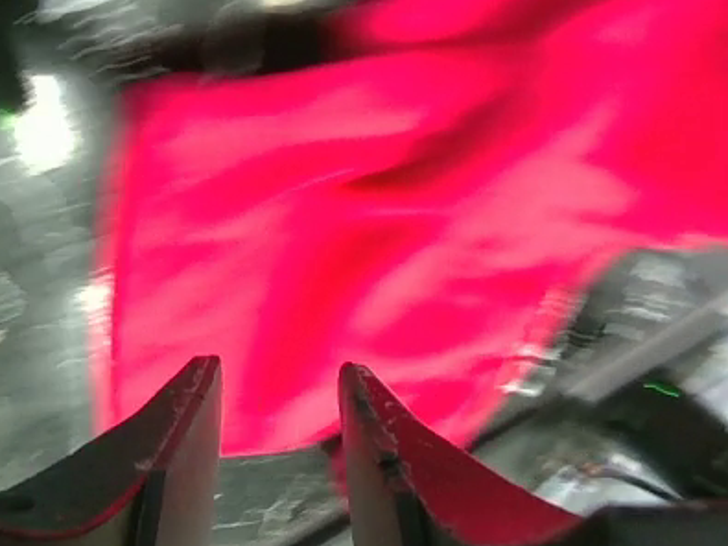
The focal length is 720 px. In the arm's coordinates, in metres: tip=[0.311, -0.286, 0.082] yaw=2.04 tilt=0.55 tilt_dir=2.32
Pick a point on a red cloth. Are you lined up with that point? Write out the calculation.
Red cloth: pixel (642, 65)
Going straight down, the gripper lands at: (158, 215)
Offset right in the image ≈ 0.143 m
Offset up in the image ≈ 0.024 m
Image right, in the arm's axes = (cos(yaw), sin(yaw)) = (cos(2.04), sin(2.04)) = (-0.452, 0.892)
Image up, in the arm's axes = (-sin(yaw), cos(yaw)) = (-0.892, -0.452)
Move = offset right × image right + offset up × image up = 0.143 × (-0.452, 0.892) + 0.024 × (-0.892, -0.452) = (-0.086, 0.117) m
Goal = tip + move = (0.311, -0.286) + (-0.086, 0.117) = (0.225, -0.169) m
Distance to move = √((-0.086)² + 0.117²) = 0.145 m
Lined up (within 0.02 m)? 0.145 ≥ 0.02, so no
